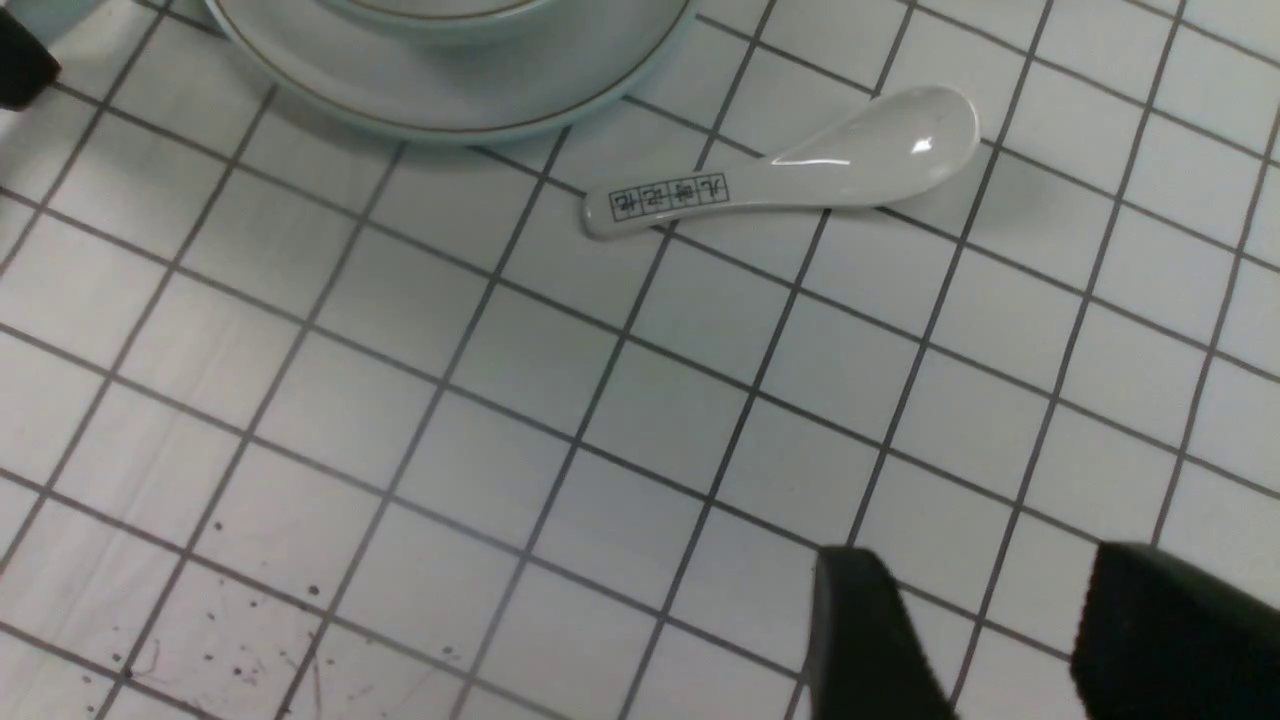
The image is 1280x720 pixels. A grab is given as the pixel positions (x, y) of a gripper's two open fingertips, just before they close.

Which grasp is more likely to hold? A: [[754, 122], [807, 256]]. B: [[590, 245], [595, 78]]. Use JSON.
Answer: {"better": "A", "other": "slips"}

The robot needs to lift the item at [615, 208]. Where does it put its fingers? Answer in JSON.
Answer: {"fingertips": [[785, 78], [811, 273]]}

